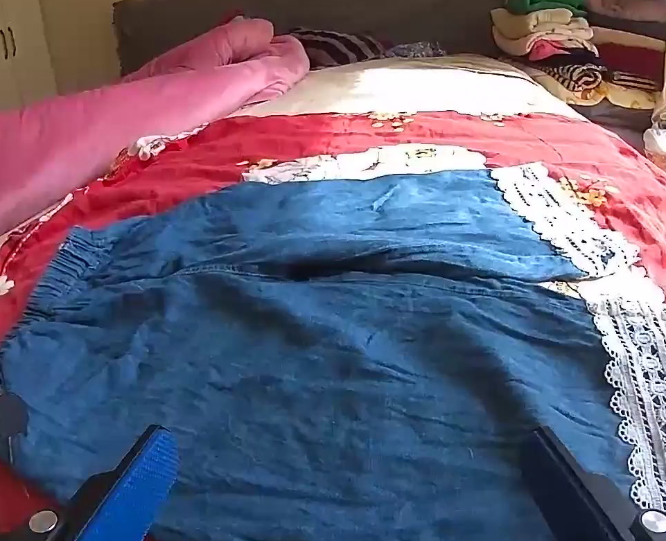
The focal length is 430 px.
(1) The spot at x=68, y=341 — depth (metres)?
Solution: ~0.273 m
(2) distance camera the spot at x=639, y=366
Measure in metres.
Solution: ~0.202 m
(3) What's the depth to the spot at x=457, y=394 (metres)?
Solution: ~0.211 m
